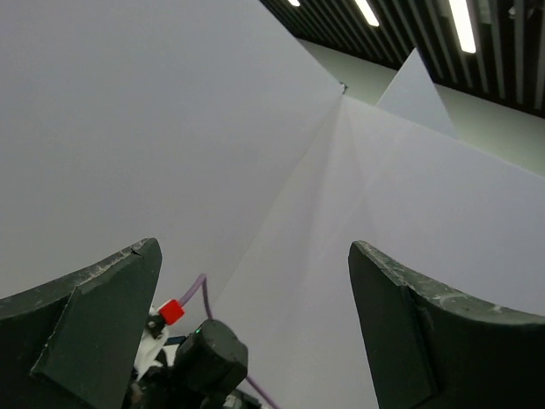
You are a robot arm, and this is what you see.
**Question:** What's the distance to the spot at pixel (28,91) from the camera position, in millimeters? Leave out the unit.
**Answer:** 557

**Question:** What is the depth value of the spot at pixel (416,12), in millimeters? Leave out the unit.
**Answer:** 3023

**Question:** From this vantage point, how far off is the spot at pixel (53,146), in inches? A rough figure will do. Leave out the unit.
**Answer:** 25

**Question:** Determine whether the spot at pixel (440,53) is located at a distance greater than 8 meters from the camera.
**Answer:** No.

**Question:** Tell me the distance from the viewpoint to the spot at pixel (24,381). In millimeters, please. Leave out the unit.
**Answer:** 68

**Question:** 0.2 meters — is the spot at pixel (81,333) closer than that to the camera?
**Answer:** Yes.

